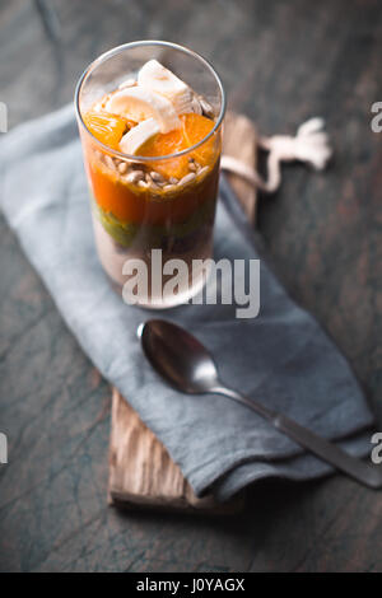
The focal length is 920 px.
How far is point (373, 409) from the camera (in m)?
0.519
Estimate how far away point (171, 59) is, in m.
0.481
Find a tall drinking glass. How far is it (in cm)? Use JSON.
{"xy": [162, 201], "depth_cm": 44.9}
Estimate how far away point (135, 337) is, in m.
0.513
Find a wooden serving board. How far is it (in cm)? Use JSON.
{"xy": [127, 429], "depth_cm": 49.8}
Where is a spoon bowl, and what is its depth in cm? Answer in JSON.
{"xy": [178, 356], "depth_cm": 50.7}
